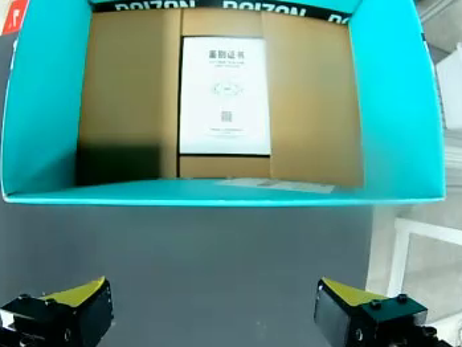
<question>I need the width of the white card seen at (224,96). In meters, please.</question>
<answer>0.113 meters</answer>
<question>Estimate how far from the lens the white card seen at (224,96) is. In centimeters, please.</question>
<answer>34.8 centimeters</answer>
